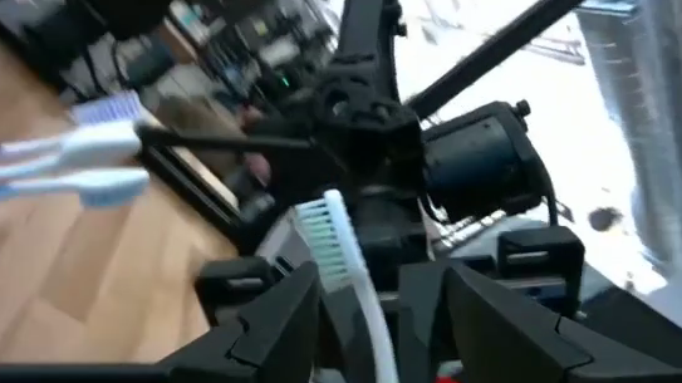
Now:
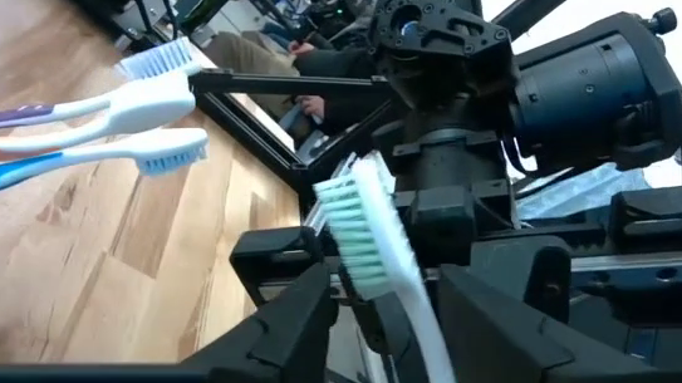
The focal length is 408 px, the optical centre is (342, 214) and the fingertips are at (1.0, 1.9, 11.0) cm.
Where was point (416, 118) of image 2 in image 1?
[349, 178]
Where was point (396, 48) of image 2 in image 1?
[329, 122]
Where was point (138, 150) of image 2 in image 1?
[84, 184]
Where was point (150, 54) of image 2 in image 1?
[98, 103]
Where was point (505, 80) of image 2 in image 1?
[416, 150]
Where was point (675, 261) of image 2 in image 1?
[538, 283]
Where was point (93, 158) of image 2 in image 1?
[39, 190]
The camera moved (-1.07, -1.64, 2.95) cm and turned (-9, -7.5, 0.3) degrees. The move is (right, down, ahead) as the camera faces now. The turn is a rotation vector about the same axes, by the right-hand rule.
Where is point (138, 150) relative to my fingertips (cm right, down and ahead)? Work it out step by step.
Match in image 1: (84, 184)
Lens distortion: small
Without the rotation = (84, 184) rotated by (9, 7.5, -0.3) degrees = (148, 124)
Disparity in y = 124 − 150 = -26 px
Pixels from centre = 124 − 214 = -90 px
Depth = (focal length × move down − pixels from centre × move ahead) / disparity = (408 × (-1.64) − (-90) × 2.95) / (-26) = (-669.12 − (-265.5)) / (-26) = -403.62 / (-26) = 15.5 cm
Right of the camera = (x − centre x) × depth / focal length = (138 − 342) × 15.5 / 408 = -7.8 cm
Down from the camera = (y − centre y) × depth / focal length = (150 − 214) × 15.5 / 408 = -2.4 cm
Offset = (right, down, depth) − fingertips = (-7.8, -2.4, 15.5) − (1.0, 1.9, 11.0) = (-8.8, -4.3, 4.5) cm
Between the fingers? no
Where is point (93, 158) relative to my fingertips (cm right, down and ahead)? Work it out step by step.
Match in image 1: (39, 190)
Lens distortion: small
Without the rotation = (39, 190) rotated by (9, 7.5, -0.3) degrees = (110, 131)
Disparity in y = 131 − 158 = -27 px
Pixels from centre = 131 − 214 = -83 px
Depth = (focal length × move down − pixels from centre × move ahead) / disparity = (408 × (-1.64) − (-83) × 2.95) / (-27) = (-669.12 − (-244.85)) / (-27) = -424.27 / (-27) = 15.7 cm
Right of the camera = (x − centre x) × depth / focal length = (93 − 342) × 15.7 / 408 = -9.6 cm
Down from the camera = (y − centre y) × depth / focal length = (158 − 214) × 15.7 / 408 = -2.2 cm
Offset = (right, down, depth) − fingertips = (-9.6, -2.2, 15.7) − (1.0, 1.9, 11.0) = (-10.6, -4.1, 4.7) cm
Between the fingers? no
